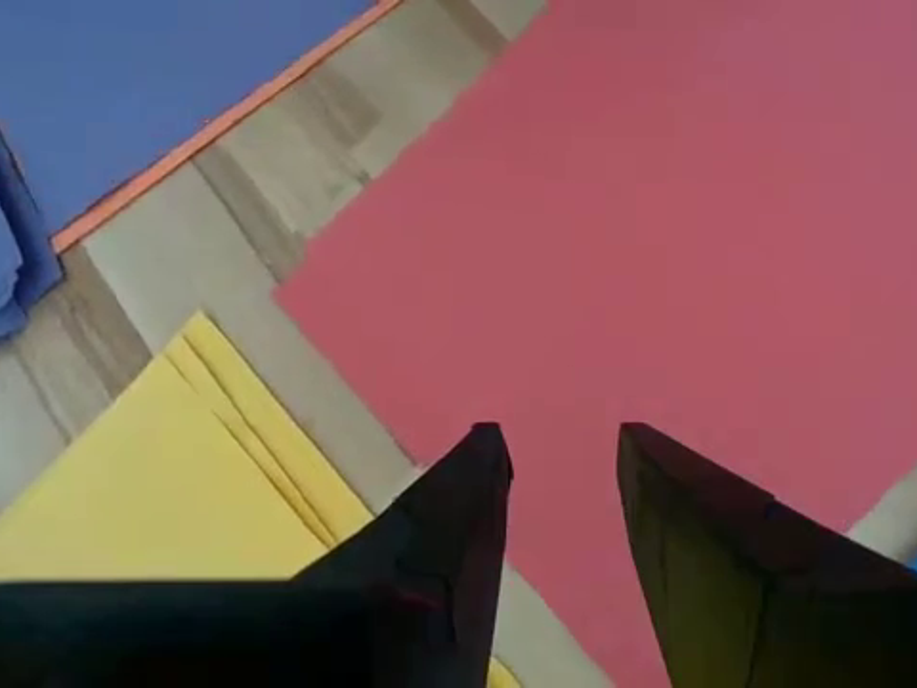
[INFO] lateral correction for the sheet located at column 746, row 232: right: 82 mm
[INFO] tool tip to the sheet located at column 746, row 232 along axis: 149 mm
